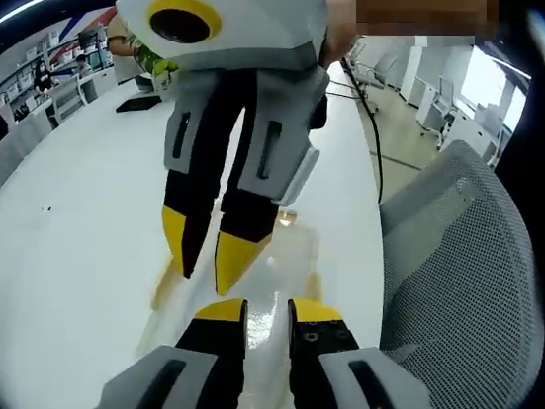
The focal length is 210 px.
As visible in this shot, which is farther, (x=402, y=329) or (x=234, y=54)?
(x=402, y=329)

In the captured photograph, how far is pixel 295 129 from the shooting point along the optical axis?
3.38 inches

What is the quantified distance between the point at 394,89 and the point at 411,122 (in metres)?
1.945

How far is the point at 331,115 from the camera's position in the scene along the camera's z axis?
519 mm

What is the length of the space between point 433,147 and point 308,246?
10.636 ft

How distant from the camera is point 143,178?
1.004ft

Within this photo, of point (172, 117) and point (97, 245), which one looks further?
point (97, 245)

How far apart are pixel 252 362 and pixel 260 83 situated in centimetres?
21.9

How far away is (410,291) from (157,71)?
2.445 feet

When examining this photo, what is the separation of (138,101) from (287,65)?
2.334 ft

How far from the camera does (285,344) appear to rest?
0.563 feet

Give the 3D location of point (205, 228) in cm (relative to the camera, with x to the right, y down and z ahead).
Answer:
(-4.2, 1.5, 12.6)

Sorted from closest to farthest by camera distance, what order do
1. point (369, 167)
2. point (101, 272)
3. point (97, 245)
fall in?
1. point (101, 272)
2. point (97, 245)
3. point (369, 167)

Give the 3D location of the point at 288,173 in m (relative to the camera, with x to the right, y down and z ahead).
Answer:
(0.007, -0.014, 0.090)

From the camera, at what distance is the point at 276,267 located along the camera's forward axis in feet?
0.751

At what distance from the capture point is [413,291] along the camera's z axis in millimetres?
207

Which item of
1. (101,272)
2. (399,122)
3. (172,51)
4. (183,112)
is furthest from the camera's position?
(399,122)

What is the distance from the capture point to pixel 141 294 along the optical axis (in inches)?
7.31

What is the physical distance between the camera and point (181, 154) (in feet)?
0.350

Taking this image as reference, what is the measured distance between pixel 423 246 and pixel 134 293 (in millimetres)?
363

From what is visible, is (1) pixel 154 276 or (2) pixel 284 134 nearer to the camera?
(2) pixel 284 134

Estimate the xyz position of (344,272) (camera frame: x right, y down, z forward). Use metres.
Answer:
(0.086, 0.080, 0.229)

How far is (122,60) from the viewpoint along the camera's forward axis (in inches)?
36.88
